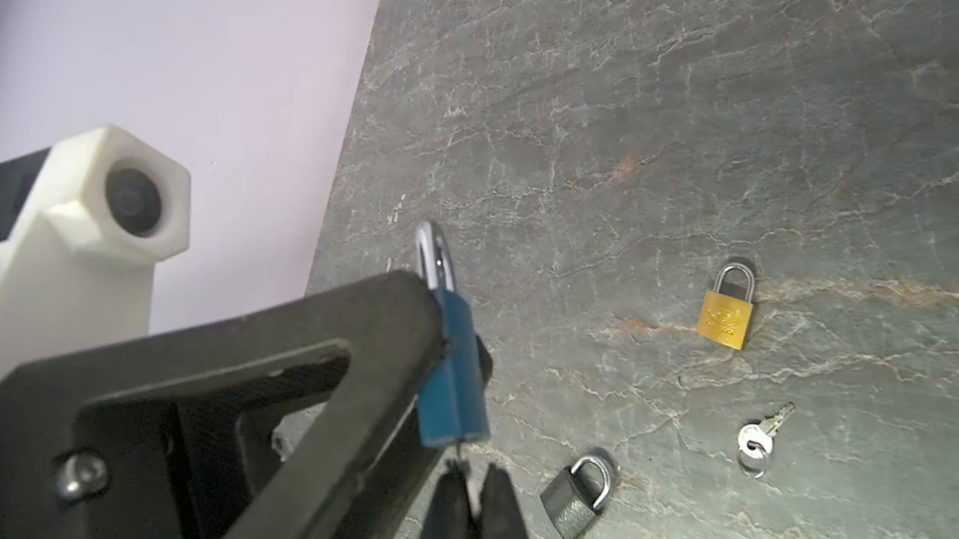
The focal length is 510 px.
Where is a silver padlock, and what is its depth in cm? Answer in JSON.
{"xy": [573, 512], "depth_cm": 31.3}
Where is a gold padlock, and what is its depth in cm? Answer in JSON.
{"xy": [724, 310], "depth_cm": 27.7}
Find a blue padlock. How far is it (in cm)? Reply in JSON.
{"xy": [452, 395], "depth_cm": 8.6}
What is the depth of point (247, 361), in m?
0.091
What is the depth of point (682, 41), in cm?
34.3
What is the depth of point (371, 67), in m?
0.654
